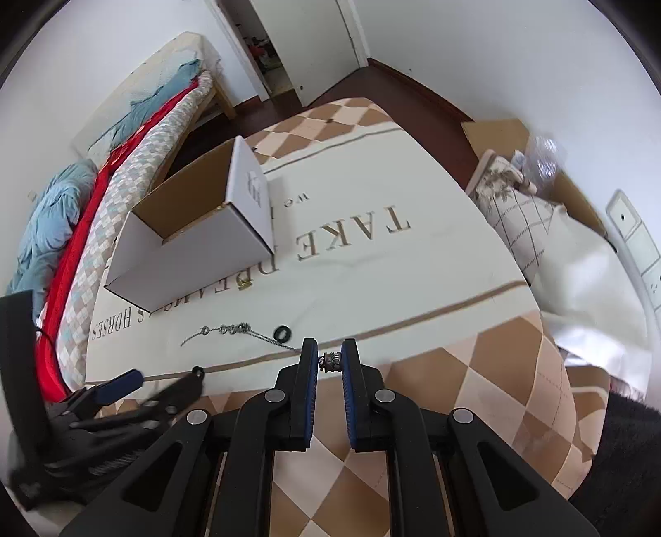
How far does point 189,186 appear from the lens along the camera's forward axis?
25.5 cm

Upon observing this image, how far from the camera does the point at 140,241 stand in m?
0.257

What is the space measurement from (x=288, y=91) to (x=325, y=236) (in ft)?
6.835

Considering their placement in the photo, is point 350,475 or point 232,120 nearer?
point 350,475

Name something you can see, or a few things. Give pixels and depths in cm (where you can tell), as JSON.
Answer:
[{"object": "white cardboard box", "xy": [190, 256], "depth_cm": 19.2}, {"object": "cream printed cloth", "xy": [413, 281], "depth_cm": 17.4}, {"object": "small beaded charm", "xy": [331, 362]}]

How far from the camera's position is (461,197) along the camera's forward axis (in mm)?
195

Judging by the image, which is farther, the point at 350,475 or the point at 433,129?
the point at 433,129

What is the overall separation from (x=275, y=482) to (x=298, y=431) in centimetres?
12.4

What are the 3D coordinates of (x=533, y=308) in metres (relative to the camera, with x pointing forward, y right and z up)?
(0.135, 0.144, -0.019)

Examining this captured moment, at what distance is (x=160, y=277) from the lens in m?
0.203

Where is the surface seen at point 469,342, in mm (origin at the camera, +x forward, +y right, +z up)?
(143, 91, -40)

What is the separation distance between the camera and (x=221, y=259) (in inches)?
8.07

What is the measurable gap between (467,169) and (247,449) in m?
1.012

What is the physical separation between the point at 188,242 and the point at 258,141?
0.250 m

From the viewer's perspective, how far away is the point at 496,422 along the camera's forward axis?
11.3 cm

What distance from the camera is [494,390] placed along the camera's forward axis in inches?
4.86

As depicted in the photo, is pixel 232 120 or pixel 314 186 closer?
pixel 314 186

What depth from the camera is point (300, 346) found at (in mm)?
177
